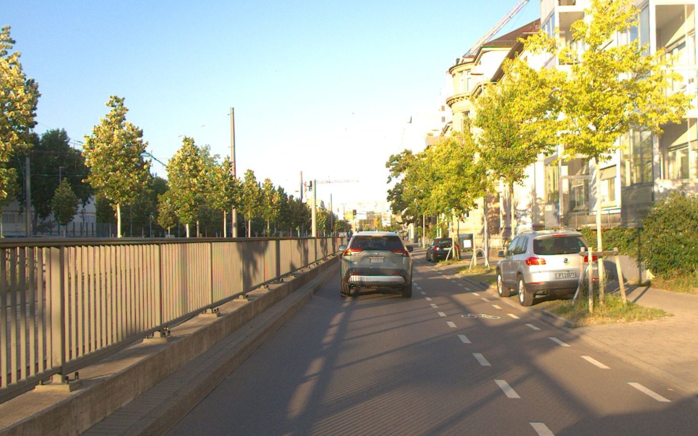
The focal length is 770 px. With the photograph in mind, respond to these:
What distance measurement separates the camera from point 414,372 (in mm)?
8723

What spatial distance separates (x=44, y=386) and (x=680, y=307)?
12.2 metres

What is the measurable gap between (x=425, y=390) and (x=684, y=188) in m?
15.5

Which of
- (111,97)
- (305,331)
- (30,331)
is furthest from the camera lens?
(111,97)

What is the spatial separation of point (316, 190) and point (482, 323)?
15.6 metres

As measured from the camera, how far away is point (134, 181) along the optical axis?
28.2 metres

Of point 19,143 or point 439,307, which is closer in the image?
point 439,307

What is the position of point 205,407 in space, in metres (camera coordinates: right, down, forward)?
(-1.28, 1.61, 6.92)

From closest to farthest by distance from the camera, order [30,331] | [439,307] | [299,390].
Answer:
[30,331]
[299,390]
[439,307]

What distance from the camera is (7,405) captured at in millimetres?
4998

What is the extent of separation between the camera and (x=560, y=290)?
17000mm

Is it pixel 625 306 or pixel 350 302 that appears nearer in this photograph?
pixel 625 306

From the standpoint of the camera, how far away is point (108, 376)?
5.99 metres

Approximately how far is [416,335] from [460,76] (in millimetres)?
61366

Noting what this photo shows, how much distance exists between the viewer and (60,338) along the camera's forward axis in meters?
5.43

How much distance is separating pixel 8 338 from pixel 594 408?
4930 mm

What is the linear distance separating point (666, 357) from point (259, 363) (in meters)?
5.16

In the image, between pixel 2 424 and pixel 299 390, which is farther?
pixel 299 390

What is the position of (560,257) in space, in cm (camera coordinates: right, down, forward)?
(475, 84, 1697)

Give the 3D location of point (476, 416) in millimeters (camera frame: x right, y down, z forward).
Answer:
(1113, 1653, 6600)

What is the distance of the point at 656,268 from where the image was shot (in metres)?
19.7

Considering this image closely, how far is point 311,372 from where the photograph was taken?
28.5 feet

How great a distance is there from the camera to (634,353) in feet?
33.3
